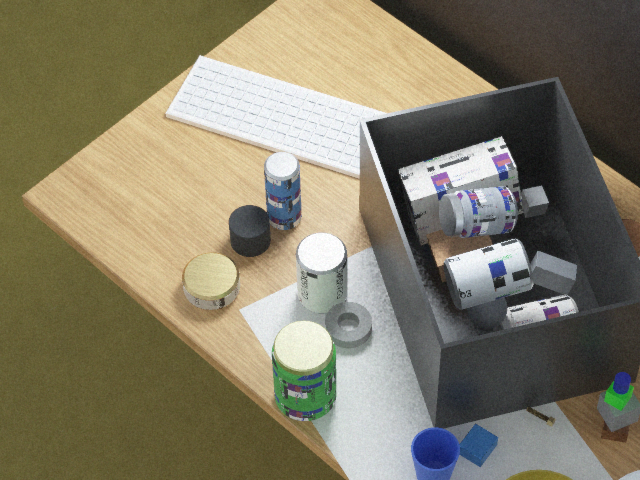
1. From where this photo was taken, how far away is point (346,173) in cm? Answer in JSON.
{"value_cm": 278}
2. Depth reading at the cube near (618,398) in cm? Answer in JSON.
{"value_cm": 244}
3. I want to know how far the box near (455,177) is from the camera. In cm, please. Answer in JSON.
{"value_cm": 259}
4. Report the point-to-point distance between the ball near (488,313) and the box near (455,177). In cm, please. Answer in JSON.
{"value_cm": 22}
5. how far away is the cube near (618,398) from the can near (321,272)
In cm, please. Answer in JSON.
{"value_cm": 45}
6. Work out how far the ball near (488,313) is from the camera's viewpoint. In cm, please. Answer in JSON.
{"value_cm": 251}
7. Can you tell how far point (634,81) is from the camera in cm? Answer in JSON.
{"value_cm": 265}
